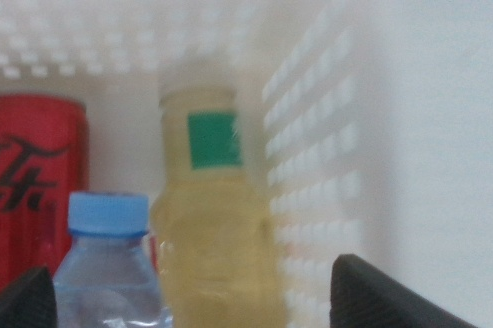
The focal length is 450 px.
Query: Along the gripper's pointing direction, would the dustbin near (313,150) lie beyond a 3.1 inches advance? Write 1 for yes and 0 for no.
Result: 1
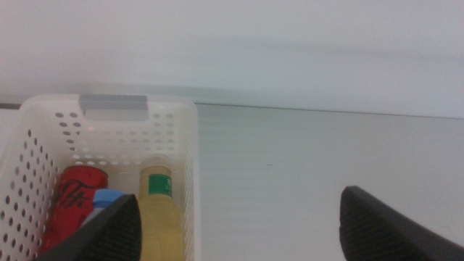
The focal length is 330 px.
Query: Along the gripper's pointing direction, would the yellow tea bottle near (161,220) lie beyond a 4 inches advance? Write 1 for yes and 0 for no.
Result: 1
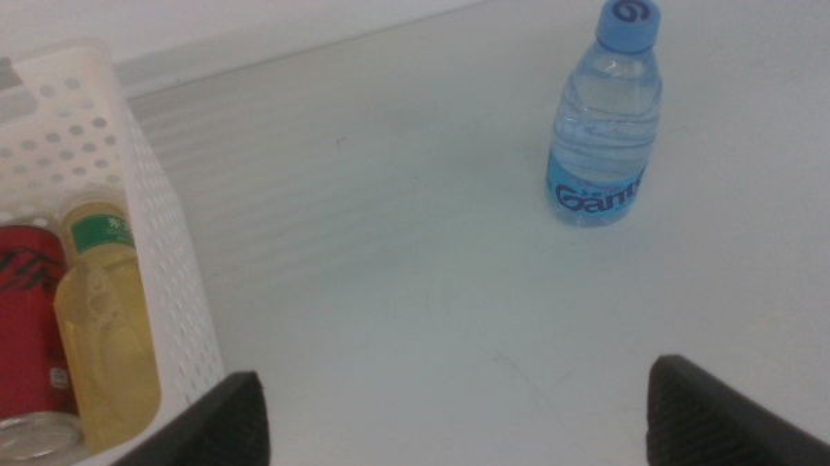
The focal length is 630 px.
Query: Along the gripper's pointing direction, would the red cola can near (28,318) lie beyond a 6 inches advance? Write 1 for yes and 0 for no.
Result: 1
